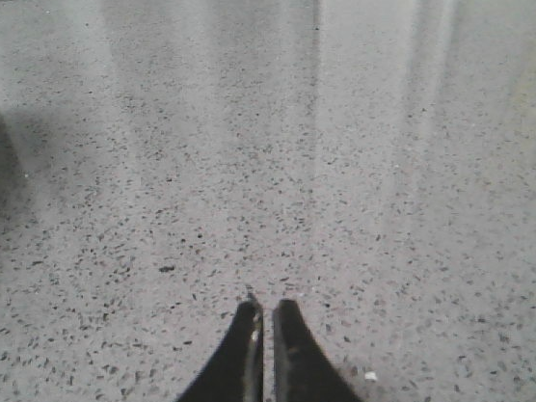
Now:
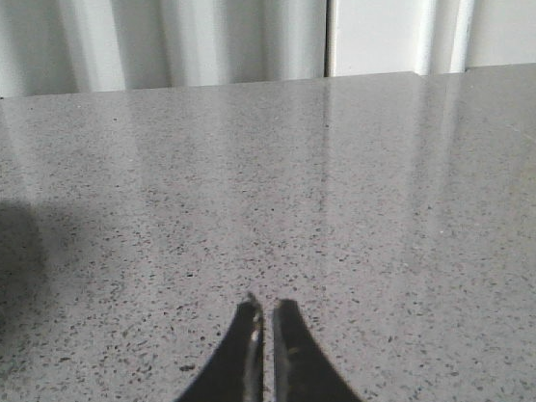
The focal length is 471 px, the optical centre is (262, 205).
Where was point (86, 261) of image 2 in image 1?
[58, 168]
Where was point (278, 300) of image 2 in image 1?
[262, 203]
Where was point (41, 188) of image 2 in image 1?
[9, 95]
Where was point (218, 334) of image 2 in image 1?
[199, 236]
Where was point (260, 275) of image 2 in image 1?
[244, 179]
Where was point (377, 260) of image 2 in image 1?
[367, 163]
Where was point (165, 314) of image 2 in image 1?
[143, 218]
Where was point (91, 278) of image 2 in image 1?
[63, 184]
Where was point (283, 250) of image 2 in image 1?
[269, 154]
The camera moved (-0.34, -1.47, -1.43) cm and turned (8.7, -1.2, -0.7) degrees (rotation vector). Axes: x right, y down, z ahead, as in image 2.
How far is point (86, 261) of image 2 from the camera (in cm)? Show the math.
Match in image 1: (58, 168)
Lens distortion: small
Corrected for the turn = (58, 168) rotated by (-8.7, 1.2, 0.7) degrees = (70, 237)
Disparity in y = 237 - 261 = -24 px
Pixels from centre = 237 - 205 = 32 px
Depth = (focal length * move down - pixels from centre * move ahead) / disparity = (471 * (-1.47) - 32 * (-1.43)) / (-24) = (-692.37 - (-45.76)) / (-24) = -646.61 / (-24) = 26.9 cm
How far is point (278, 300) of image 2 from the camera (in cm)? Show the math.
Match in image 1: (262, 203)
Lens distortion: small
Corrected for the turn = (262, 203) rotated by (-8.7, 1.2, 0.7) degrees = (272, 275)
Disparity in y = 275 - 300 = -25 px
Pixels from centre = 275 - 205 = 70 px
Depth = (focal length * move down - pixels from centre * move ahead) / disparity = (471 * (-1.47) - 70 * (-1.43)) / (-25) = (-692.37 - (-100.1)) / (-25) = -592.27 / (-25) = 23.7 cm
